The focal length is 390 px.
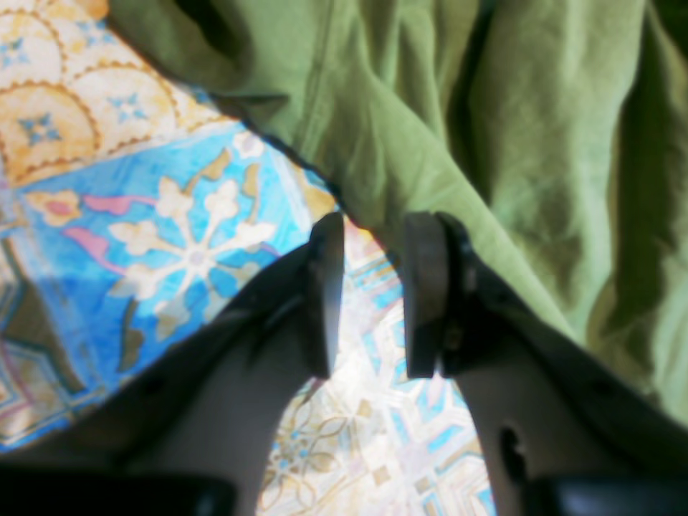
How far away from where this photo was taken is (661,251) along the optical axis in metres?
0.181

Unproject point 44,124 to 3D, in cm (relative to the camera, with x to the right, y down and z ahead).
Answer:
(-10.5, -4.7, 14.9)

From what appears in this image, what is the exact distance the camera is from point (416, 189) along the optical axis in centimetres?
16.1

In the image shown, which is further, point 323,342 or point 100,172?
point 100,172

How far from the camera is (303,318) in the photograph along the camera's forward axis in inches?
3.55

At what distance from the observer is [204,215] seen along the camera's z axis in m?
0.162

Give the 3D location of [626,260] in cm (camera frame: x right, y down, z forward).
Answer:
(15.2, 0.1, 19.3)

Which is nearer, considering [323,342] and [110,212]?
[323,342]

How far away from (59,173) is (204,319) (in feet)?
0.235

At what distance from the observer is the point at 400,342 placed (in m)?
0.182

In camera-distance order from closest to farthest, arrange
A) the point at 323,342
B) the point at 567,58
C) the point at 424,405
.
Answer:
the point at 323,342
the point at 567,58
the point at 424,405

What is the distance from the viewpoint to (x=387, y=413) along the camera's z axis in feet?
0.585

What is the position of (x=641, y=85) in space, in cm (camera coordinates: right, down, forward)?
(14.4, -8.4, 17.3)

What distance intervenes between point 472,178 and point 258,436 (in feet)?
0.484

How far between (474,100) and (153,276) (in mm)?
151

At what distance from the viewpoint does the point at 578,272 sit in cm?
18.2

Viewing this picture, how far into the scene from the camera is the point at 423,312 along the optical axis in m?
0.089

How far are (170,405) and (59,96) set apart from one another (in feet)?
0.467

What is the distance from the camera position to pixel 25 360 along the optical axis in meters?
0.142

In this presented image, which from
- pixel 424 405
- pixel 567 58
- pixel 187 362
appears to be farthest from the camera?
pixel 424 405

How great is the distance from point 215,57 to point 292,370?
0.122 m

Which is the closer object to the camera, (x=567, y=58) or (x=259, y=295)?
(x=259, y=295)

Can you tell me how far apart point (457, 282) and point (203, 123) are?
0.127 m
